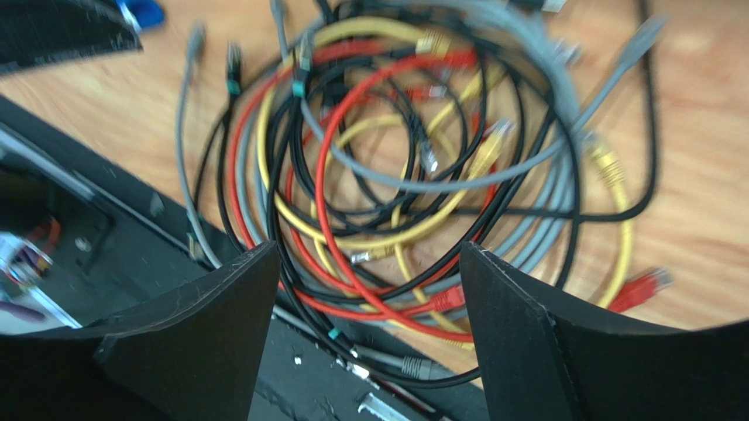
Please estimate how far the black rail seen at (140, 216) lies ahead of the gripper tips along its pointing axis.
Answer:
Estimated 16.6 cm.
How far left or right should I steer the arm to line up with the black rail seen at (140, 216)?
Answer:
24.5 cm to the left, more or less.
